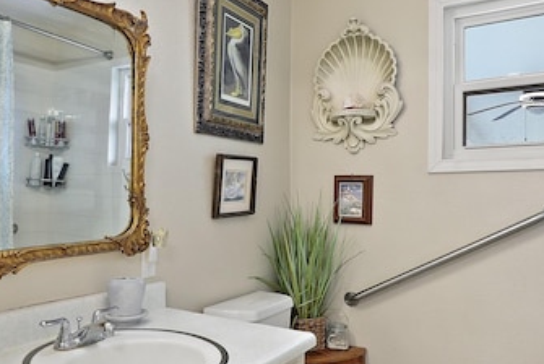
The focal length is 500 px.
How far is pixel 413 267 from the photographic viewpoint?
234 cm

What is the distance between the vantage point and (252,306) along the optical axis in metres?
1.94

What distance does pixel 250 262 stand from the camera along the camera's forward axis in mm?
2233

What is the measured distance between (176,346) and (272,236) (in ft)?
3.97

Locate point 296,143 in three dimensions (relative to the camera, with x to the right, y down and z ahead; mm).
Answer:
(109, -193, 2613)

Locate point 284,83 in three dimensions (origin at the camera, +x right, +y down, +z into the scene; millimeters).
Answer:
(50, -491, 2572)

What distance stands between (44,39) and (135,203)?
554 millimetres

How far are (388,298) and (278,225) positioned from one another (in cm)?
60

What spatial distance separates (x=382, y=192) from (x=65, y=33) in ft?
5.26

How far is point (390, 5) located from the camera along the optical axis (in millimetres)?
2437

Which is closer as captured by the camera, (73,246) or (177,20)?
(73,246)

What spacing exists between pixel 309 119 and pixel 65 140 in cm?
150

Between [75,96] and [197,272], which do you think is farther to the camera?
[197,272]

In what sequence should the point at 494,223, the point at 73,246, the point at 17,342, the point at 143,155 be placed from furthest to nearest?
the point at 494,223, the point at 143,155, the point at 73,246, the point at 17,342

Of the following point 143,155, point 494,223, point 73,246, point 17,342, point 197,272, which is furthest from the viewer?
point 494,223

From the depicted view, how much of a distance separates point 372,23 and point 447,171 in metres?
0.77

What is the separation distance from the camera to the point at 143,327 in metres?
1.35

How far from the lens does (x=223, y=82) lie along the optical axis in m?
2.00

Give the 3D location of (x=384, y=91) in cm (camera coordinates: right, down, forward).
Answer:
(49, -41, 240)

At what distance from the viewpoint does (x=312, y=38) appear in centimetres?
259

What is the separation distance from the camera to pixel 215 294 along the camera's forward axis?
1.96 m

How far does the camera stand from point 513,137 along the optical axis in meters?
2.29

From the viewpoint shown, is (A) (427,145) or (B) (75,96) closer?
(B) (75,96)
